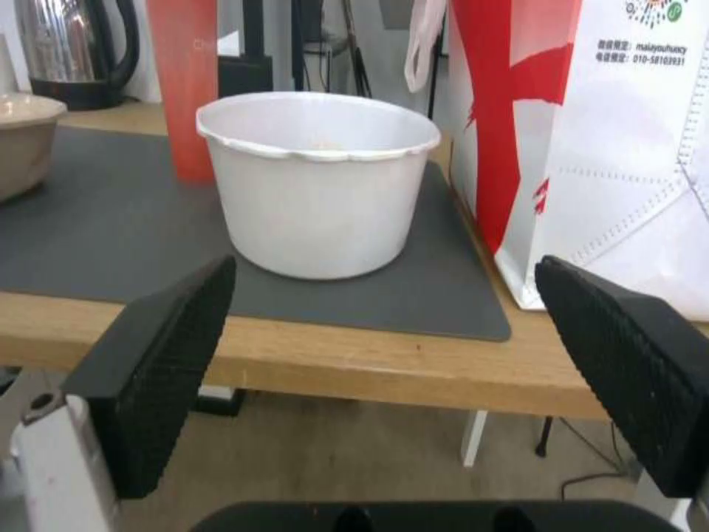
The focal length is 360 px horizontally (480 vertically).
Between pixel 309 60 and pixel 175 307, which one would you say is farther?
pixel 309 60

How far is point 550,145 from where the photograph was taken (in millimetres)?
266

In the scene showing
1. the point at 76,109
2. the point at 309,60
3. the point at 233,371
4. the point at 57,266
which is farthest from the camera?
the point at 309,60

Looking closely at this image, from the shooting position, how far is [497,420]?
1346mm

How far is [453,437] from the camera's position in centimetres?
128.4

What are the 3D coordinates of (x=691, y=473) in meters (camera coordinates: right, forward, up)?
(0.068, 0.072, -0.032)

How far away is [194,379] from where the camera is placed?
9.3 cm

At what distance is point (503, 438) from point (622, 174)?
1210 mm

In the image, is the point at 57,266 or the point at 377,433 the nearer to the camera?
the point at 57,266

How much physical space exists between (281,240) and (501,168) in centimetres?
19.9

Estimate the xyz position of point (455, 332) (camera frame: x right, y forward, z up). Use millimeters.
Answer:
(78, 281, -40)

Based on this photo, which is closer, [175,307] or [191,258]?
[175,307]

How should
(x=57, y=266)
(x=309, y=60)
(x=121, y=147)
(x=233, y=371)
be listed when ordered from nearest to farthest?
(x=233, y=371), (x=57, y=266), (x=121, y=147), (x=309, y=60)

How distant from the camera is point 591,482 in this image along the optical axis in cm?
119.7

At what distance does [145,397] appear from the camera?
7.2 cm

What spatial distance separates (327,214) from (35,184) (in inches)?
14.89

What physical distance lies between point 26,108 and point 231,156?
1.198 feet

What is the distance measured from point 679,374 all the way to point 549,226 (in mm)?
233

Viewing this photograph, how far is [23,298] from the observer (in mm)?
282

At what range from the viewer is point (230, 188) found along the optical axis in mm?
302

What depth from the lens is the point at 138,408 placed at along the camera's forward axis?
7.0cm

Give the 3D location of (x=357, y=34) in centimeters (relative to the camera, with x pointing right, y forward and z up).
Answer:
(1.3, 277.8, 133.3)

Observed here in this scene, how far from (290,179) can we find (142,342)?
0.20 meters
